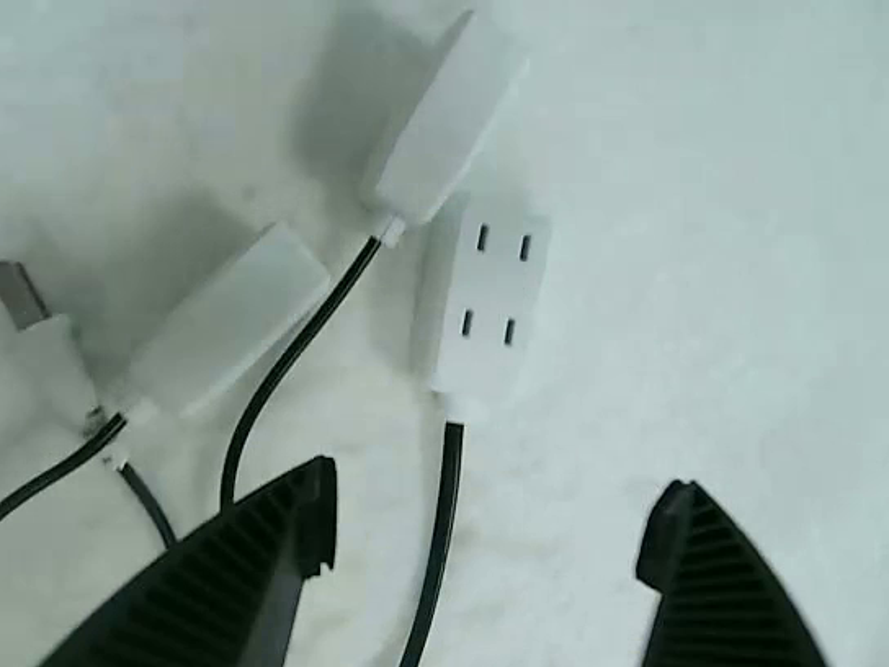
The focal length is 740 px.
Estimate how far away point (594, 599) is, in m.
0.23
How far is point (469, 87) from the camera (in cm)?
19.5
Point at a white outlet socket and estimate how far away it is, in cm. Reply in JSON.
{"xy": [484, 295], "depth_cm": 21.5}
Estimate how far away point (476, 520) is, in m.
0.23
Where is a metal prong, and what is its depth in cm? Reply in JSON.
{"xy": [15, 298], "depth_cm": 19.4}
